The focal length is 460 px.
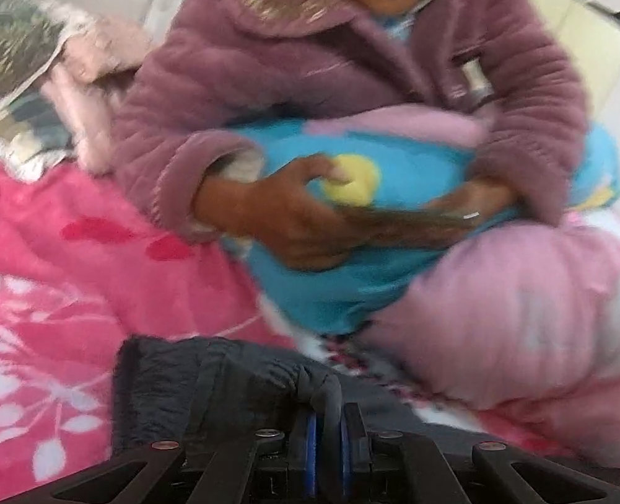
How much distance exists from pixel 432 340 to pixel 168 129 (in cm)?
32.1

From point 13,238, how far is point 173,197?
15.8cm

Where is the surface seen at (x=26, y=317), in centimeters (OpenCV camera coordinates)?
(-14.8, 3.0, 21.0)

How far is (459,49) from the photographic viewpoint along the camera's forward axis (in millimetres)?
445

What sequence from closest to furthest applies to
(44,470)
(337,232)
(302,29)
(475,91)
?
(44,470) → (337,232) → (302,29) → (475,91)

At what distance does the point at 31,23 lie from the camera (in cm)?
36.7

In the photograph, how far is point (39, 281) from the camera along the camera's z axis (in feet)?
0.76

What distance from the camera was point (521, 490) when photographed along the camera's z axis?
0.07m

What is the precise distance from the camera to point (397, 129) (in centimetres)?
49.0

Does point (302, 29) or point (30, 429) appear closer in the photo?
point (30, 429)

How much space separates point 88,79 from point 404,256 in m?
0.36

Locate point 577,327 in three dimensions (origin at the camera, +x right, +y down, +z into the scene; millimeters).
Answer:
(229, 60, 350)

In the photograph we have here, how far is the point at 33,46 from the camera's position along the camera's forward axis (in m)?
0.37

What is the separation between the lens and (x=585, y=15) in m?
1.60

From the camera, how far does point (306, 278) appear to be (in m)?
0.37

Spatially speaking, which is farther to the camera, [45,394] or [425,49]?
[425,49]

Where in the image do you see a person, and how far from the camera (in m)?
[358,51], 0.415 m

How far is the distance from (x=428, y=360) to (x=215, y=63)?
0.34m
